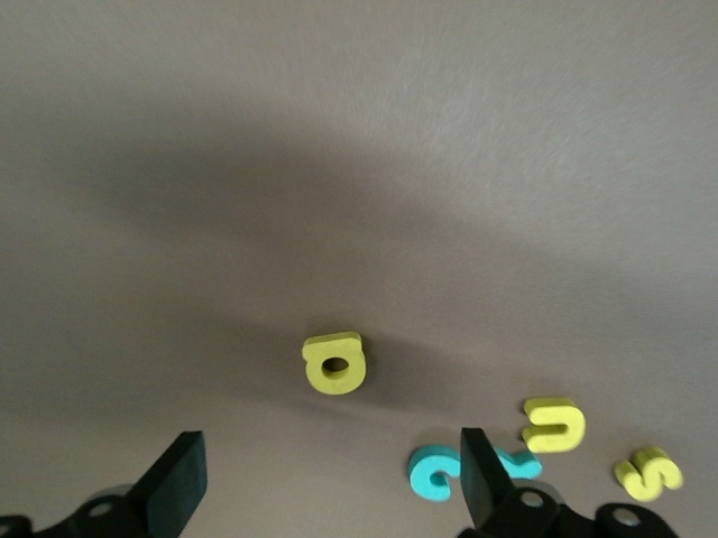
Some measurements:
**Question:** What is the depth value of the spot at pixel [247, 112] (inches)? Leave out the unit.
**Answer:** 6.1

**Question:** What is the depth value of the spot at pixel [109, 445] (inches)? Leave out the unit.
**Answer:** 7.8

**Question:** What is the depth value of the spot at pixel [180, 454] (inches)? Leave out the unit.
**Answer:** 5.2

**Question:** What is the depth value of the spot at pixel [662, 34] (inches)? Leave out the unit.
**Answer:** 5.8

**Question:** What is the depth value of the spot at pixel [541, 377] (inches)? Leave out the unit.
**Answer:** 7.3

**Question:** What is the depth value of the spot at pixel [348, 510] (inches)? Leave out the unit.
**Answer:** 8.2

